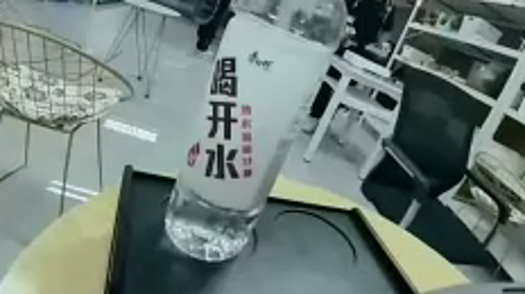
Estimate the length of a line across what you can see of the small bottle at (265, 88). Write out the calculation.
True span ≈ 5.6 cm
Edges: (212, 67), (307, 106)
Span in the image = √((307 − 212)² + (106 − 67)²) = 103 px
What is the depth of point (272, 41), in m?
0.168
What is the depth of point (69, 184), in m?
1.426
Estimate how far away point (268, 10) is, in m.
0.169
